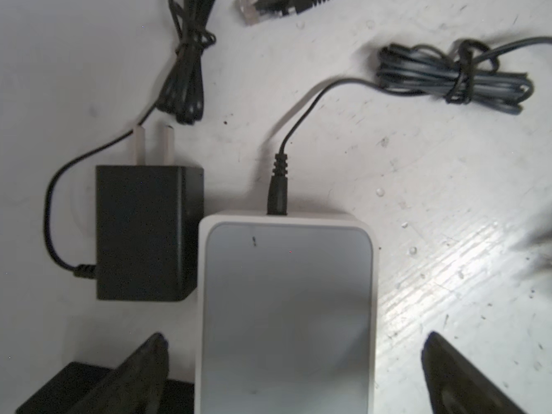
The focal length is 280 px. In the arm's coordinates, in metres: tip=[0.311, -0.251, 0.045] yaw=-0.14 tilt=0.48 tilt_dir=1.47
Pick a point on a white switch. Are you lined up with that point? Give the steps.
White switch: pixel (285, 309)
Spot straight below the gripper: (291, 327)
Gap right in the picture ≈ -0.003 m
Gap up in the picture ≈ 0.007 m
Picture right, in the arm's axes = (cos(yaw), sin(yaw)) = (cos(-0.14), sin(-0.14)) = (0.990, -0.140)
Picture up, in the arm's axes = (-sin(yaw), cos(yaw)) = (0.140, 0.990)
Move = gap right × picture right + gap up × picture up = -0.003 × (0.990, -0.140) + 0.007 × (0.140, 0.990) = (-0.002, 0.007) m
New position = tip + move = (0.311, -0.251) + (-0.002, 0.007) = (0.309, -0.244) m
Distance to move = √((-0.002)² + 0.007²) = 0.007 m
Lined up (within 0.02 m)? 0.007 < 0.02, so yes
